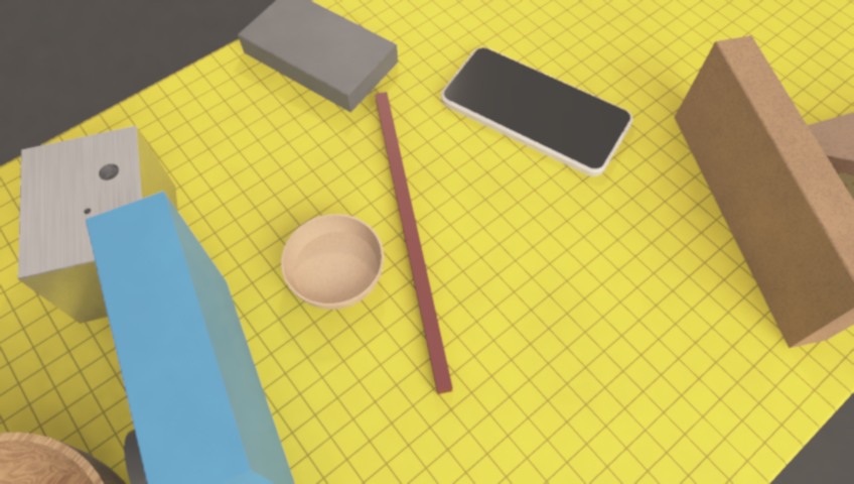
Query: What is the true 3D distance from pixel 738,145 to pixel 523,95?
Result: 17 cm
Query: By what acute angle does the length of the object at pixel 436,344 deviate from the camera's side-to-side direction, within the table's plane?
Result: 79°
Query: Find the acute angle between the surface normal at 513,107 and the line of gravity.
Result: 0°
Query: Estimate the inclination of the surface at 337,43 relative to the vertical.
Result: 90°
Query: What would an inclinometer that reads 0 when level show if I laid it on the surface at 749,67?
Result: 0°
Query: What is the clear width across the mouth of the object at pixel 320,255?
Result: 7 cm
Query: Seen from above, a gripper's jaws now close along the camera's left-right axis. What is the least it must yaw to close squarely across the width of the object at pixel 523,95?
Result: 58°
